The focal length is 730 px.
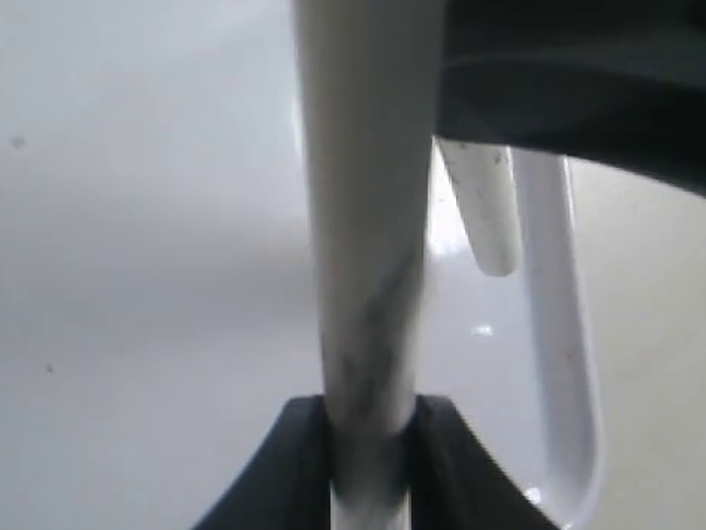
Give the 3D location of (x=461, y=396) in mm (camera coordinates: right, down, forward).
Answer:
(34, 40, 228)

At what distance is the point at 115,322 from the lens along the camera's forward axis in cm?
16.2

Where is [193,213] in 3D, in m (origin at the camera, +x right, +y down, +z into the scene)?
(-0.038, -0.012, 0.175)

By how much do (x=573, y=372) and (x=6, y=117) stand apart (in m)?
0.200

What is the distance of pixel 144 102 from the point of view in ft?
0.554

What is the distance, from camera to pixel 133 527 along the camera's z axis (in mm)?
162

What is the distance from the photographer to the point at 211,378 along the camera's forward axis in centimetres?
17.6

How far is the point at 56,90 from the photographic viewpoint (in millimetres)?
157

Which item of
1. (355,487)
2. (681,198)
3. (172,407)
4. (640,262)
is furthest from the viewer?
(681,198)

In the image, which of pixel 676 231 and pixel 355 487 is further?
pixel 676 231

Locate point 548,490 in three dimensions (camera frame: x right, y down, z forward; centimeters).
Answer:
(6.5, 7.5, 24.9)

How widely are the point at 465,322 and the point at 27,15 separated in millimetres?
146

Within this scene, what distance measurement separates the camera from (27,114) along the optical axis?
0.153 meters

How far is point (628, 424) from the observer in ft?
0.940

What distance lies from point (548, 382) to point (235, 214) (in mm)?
131

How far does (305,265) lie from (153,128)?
0.052 metres

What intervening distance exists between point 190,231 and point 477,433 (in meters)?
0.114

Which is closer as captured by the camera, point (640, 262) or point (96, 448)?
point (96, 448)

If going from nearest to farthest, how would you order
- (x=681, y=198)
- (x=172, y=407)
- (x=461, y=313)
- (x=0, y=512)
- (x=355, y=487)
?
(x=355, y=487) < (x=0, y=512) < (x=172, y=407) < (x=461, y=313) < (x=681, y=198)

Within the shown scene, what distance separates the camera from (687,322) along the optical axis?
12.55 inches

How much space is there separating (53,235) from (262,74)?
0.067 metres

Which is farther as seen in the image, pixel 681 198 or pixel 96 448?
pixel 681 198

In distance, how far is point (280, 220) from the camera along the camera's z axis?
190 mm
